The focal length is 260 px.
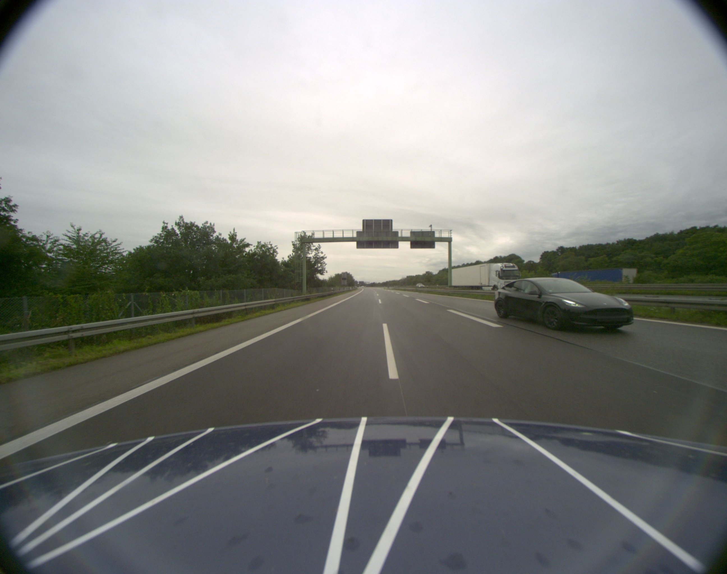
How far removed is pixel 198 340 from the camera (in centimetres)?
858

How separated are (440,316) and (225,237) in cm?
2537

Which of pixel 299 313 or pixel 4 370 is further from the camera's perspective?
pixel 299 313

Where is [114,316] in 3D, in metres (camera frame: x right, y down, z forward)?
(-8.70, 0.93, 8.86)

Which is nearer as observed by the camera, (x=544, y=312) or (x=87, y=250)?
(x=544, y=312)

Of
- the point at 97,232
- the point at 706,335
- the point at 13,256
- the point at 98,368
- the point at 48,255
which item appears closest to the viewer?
the point at 98,368

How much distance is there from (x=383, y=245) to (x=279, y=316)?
21.4 m

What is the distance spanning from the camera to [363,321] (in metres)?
11.5

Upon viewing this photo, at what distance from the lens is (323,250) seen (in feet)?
155

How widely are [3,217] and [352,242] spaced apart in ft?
85.6

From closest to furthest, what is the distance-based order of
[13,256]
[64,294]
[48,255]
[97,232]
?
[13,256] < [48,255] < [64,294] < [97,232]

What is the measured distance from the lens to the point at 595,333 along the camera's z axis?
748cm

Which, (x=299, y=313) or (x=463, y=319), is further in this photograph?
(x=299, y=313)

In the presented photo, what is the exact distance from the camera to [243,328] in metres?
10.7

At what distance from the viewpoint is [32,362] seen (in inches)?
260

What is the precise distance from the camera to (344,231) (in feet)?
108

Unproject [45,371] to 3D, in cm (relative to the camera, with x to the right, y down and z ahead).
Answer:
(-669, 171, 534)

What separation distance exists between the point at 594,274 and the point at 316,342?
6202 cm

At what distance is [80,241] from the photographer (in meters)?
25.2

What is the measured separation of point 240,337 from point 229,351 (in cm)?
209

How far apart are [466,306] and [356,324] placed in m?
9.27

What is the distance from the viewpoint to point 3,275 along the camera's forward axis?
32.8 feet

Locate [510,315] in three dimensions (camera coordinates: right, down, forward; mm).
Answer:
(5565, 988, 9765)
